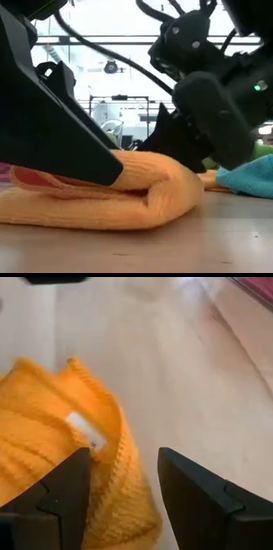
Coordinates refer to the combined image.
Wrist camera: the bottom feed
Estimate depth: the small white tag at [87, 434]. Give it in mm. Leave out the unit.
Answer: 119
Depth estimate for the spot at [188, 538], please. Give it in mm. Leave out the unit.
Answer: 83
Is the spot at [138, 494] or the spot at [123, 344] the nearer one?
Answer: spot at [138, 494]
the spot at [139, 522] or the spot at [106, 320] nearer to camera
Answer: spot at [139, 522]
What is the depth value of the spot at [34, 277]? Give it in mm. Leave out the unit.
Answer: 112
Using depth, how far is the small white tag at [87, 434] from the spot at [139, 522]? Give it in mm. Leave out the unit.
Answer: 43
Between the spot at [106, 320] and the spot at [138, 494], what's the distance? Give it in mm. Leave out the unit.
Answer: 133
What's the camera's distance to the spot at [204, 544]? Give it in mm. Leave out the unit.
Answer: 74
